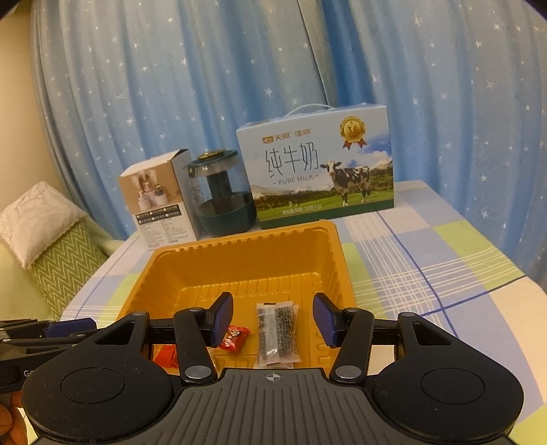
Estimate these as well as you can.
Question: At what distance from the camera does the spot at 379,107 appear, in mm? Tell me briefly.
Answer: Its depth is about 384 millimeters.

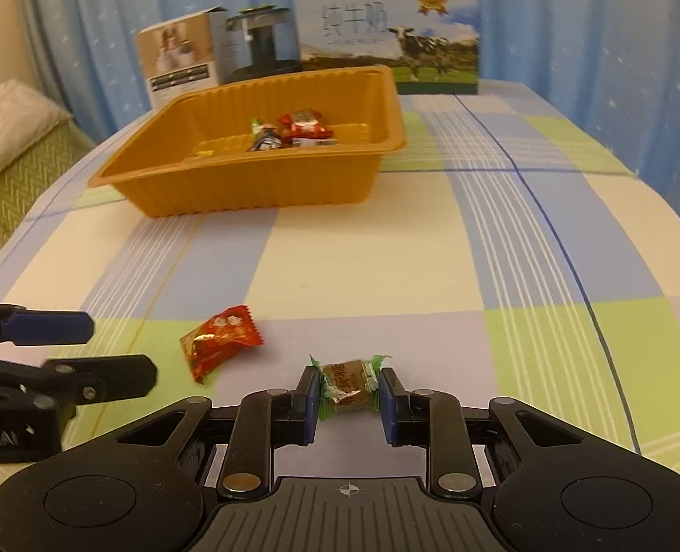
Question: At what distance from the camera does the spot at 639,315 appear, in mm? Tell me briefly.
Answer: Its depth is about 181 millimeters.

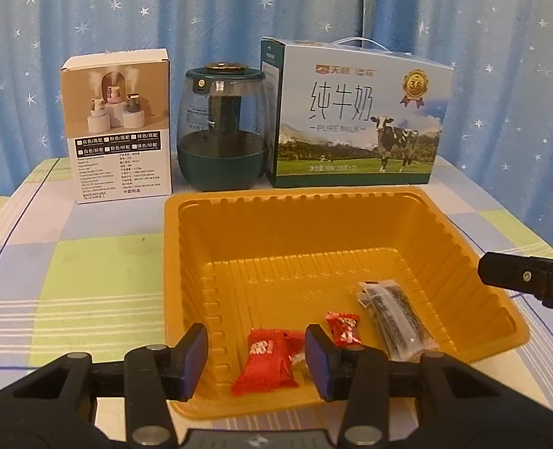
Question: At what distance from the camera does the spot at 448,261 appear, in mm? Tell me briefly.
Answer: Its depth is about 326 millimeters.

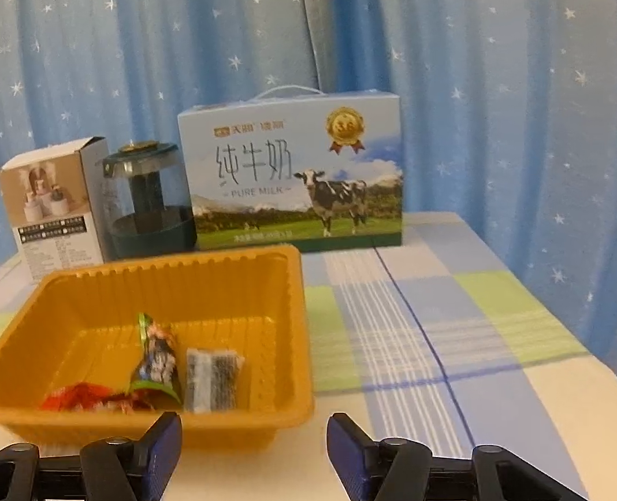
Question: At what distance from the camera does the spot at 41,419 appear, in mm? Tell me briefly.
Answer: Its depth is about 229 millimeters.

